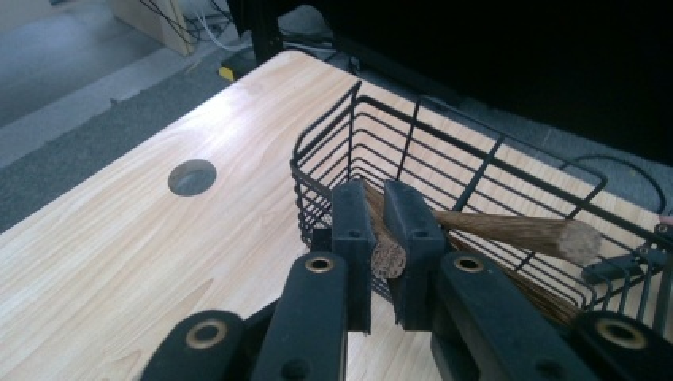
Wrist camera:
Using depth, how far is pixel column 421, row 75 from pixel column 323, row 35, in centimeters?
52.1 centimeters
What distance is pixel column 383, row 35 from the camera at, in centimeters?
126.7 centimeters
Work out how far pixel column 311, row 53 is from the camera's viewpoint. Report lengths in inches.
59.7 inches
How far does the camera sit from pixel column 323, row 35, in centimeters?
151.4 centimeters
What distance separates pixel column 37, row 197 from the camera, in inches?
41.8 inches
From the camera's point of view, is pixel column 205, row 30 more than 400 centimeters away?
No
